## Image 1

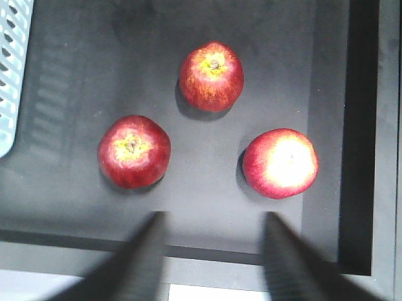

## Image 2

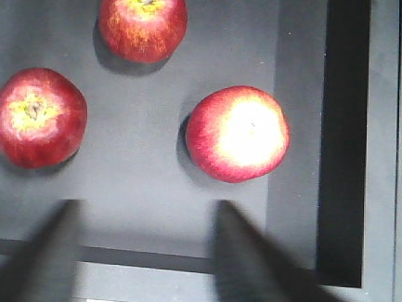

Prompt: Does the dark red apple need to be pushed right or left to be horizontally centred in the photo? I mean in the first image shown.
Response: right

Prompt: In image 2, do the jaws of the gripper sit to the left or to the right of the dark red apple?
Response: right

